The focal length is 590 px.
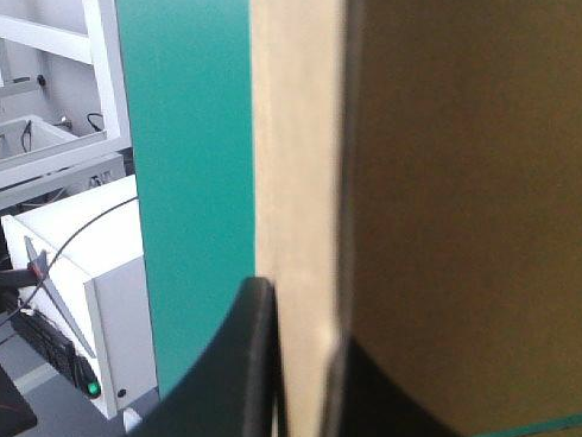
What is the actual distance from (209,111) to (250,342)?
32.8cm

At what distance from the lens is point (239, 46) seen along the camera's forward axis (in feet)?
1.164

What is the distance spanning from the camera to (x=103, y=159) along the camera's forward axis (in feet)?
7.293

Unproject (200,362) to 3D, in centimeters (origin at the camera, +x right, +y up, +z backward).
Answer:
(-1.3, -2.0, -8.6)

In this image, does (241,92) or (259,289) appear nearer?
(259,289)

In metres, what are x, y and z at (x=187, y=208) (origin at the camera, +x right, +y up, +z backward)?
(-0.083, 0.008, -0.469)

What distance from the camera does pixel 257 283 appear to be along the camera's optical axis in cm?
11.4

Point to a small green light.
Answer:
(92, 388)

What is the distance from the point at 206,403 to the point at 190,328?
47.3 centimetres

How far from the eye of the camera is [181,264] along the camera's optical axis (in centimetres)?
50.8

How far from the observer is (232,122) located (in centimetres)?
38.7

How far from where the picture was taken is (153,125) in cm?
46.1

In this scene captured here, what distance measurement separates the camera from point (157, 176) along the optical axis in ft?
1.588

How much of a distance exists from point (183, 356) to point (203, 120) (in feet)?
0.841

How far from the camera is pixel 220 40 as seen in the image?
1.204 feet

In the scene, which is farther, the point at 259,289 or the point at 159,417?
the point at 259,289

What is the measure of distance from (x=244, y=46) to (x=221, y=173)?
0.331 ft

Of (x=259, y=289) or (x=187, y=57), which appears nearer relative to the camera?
(x=259, y=289)
